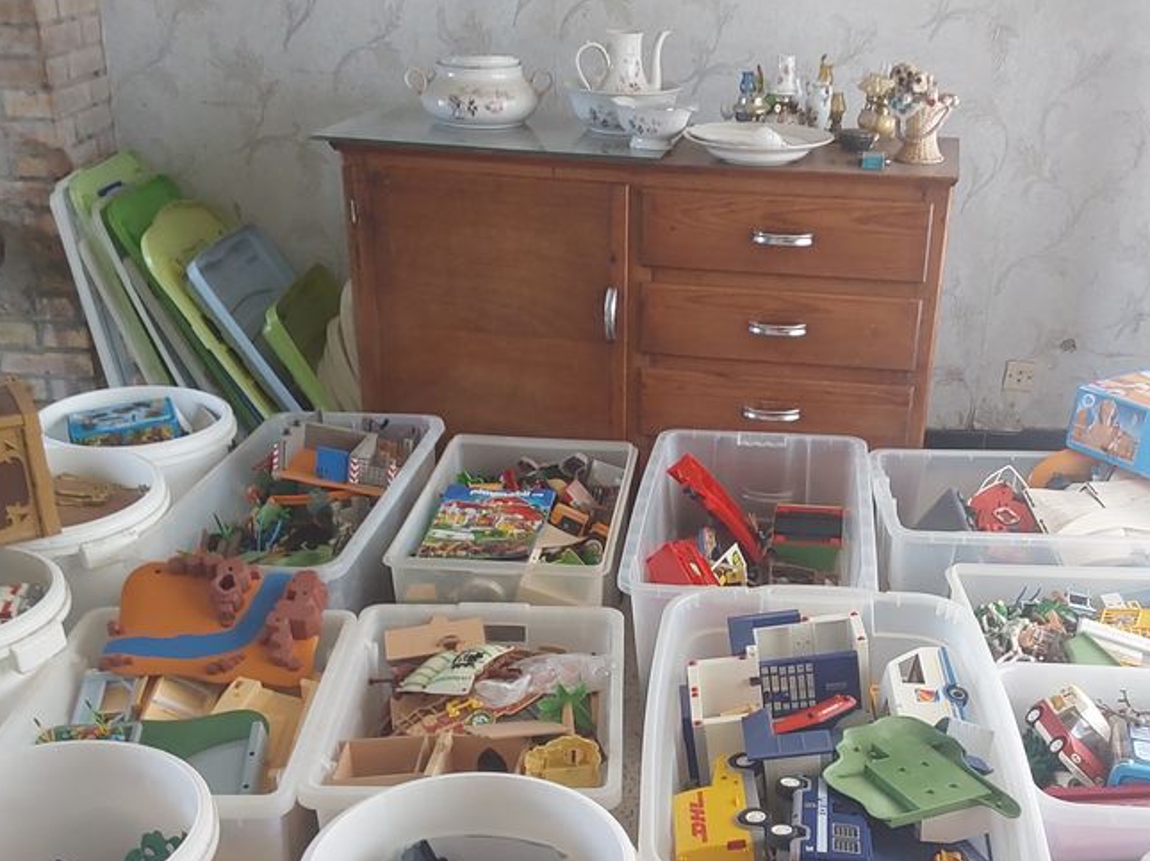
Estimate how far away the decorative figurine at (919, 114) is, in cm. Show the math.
Edge pixels: (917, 67), (917, 165)
Physical size ≈ 20.0 cm
Size in pixels = 165 - 67 = 98 px
Focal length ≈ 1440 px
Depth = focal length × physical size / size in pixels = 1440 × 20.0 / 98 = 293.9 cm
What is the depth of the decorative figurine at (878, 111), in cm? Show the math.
Edge pixels: (877, 73), (876, 141)
Physical size ≈ 15.1 cm
Size in pixels = √((877 - 876)² + (141 - 73)²) = 68 px
Depth = focal length × physical size / size in pixels = 1440 × 15.1 / 68 = 319.8 cm
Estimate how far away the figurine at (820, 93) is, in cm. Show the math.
Edge pixels: (822, 57), (830, 131)
Physical size ≈ 16.9 cm
Size in pixels = √((830 - 822)² + (131 - 57)²) = 74 px
Depth = focal length × physical size / size in pixels = 1440 × 16.9 / 74 = 328.9 cm
